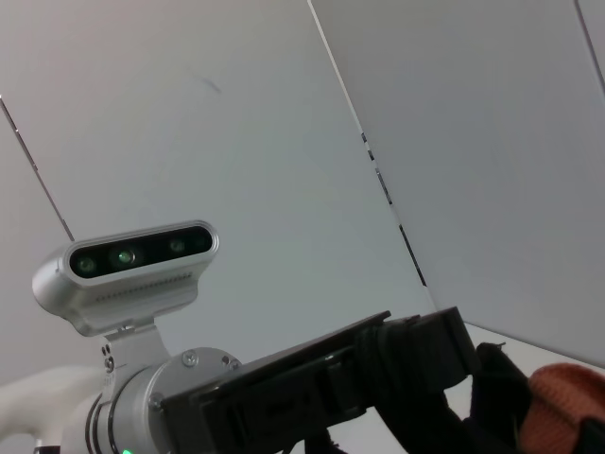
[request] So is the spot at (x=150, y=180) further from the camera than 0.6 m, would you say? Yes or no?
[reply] Yes.
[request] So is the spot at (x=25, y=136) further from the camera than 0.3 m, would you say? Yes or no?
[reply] Yes.
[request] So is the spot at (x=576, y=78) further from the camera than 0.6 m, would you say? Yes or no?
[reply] No.
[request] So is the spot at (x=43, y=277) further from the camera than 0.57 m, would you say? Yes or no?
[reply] No.
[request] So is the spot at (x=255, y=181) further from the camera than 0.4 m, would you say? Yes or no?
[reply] Yes.
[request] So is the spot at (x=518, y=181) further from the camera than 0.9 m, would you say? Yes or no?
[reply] No.
